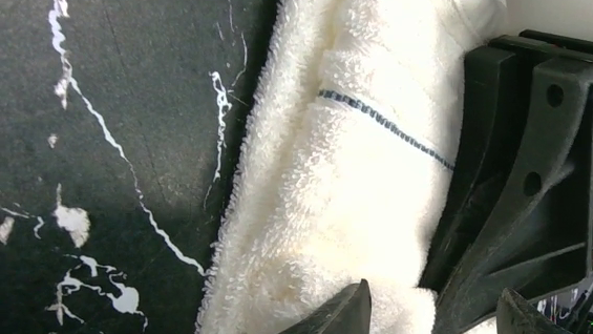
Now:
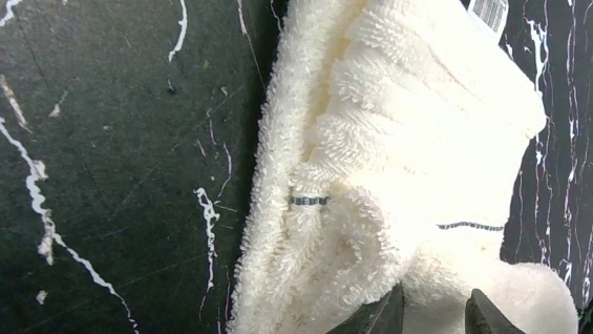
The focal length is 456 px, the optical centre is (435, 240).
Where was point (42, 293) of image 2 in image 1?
[54, 137]
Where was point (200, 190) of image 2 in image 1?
[216, 74]
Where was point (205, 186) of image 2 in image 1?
[220, 71]
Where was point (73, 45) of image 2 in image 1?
out of view
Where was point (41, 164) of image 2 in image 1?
[65, 2]
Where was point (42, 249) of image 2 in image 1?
[58, 90]
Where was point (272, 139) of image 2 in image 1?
[288, 39]
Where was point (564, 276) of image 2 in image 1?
hidden
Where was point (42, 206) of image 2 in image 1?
[62, 45]
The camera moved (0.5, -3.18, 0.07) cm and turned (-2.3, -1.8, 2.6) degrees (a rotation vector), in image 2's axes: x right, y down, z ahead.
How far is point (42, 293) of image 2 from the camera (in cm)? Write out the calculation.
Match in image 1: (54, 137)
Lens distortion: too large to triangulate
Depth by eye ≈ 9.1 cm
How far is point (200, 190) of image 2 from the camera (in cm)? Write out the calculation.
Match in image 1: (216, 74)
Lens distortion: small
Corrected for the turn = (216, 74) rotated by (2.3, 1.8, -2.6) degrees = (223, 65)
Parallax in y = 65 - 190 = -125 px
Pixels from centre = 65 - 240 = -175 px
Depth = (focal length * move down - pixels from centre * move ahead) / parallax = (456 * (-3.18) - (-175) * 0.07) / (-125) = (-1450.08 - (-12.25)) / (-125) = -1437.83 / (-125) = 11.5 cm
